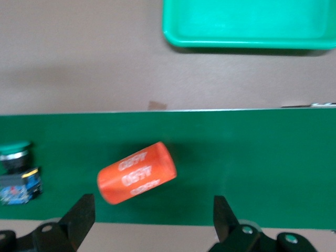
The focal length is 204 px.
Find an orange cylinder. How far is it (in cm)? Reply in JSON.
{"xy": [137, 172], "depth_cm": 19.5}
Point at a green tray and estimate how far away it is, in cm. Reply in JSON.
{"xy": [247, 26], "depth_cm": 29.7}
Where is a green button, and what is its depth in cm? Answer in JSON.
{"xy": [16, 178], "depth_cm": 25.3}
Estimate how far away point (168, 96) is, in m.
0.319
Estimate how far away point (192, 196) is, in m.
0.257
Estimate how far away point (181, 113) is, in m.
0.248
